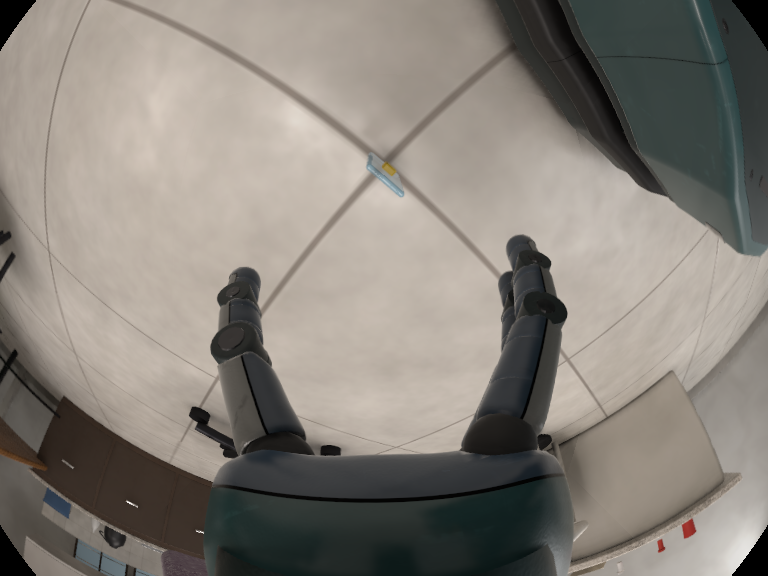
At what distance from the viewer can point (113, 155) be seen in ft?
0.74

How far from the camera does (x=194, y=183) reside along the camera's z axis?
0.28 metres

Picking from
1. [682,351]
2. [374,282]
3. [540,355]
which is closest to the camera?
[540,355]

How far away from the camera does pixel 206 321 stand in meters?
0.43

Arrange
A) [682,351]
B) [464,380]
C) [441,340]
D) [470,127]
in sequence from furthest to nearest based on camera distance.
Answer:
[682,351], [464,380], [441,340], [470,127]

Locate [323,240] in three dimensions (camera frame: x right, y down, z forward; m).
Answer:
(-0.078, -0.061, 0.342)

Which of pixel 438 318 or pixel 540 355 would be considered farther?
pixel 438 318

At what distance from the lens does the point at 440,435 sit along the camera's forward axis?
0.75 meters

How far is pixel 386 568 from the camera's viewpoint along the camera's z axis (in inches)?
0.81

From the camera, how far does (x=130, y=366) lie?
552mm

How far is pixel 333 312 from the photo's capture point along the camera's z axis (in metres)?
0.42

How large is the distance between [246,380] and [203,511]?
2.94 meters

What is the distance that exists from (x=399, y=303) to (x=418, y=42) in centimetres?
34.8

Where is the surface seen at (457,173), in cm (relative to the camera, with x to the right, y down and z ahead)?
(8.6, -13.4, 29.1)

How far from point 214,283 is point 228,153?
210 millimetres

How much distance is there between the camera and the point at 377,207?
0.32 metres

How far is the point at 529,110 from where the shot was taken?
238mm

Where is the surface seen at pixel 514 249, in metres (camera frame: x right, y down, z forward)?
(0.053, -0.016, 0.102)

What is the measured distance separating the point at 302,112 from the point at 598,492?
63.94 inches

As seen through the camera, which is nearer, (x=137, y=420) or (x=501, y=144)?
(x=501, y=144)

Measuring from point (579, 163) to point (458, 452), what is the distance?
0.39 m

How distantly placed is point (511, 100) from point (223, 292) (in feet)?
1.08

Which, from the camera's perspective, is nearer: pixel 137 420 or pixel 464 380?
pixel 464 380
